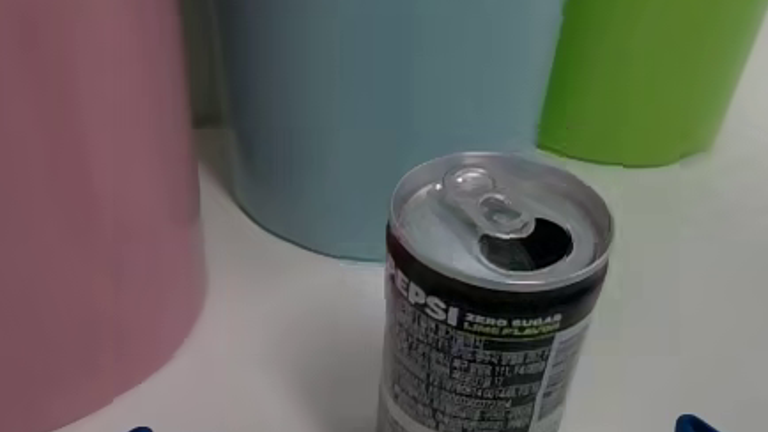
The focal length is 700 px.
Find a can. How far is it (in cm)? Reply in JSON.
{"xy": [491, 344], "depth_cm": 15.2}
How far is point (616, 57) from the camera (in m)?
0.349
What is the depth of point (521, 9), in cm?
25.6
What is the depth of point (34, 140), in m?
0.174
